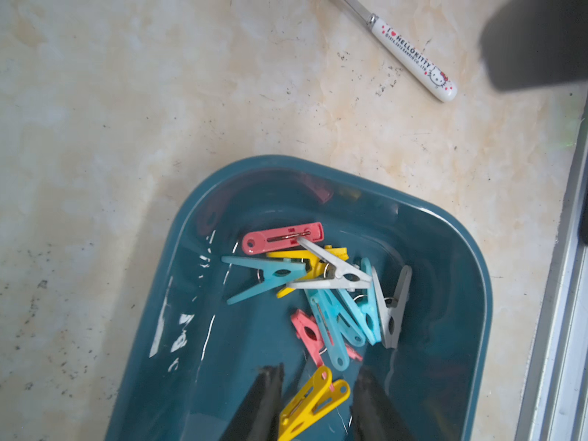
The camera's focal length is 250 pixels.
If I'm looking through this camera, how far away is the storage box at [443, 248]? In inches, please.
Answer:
5.3
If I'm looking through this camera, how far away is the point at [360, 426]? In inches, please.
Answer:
3.0
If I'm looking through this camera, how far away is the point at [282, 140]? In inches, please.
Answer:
7.2
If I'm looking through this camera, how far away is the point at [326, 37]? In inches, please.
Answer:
7.5
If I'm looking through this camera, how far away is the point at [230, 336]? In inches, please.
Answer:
6.5
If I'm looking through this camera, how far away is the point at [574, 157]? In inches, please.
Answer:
8.1
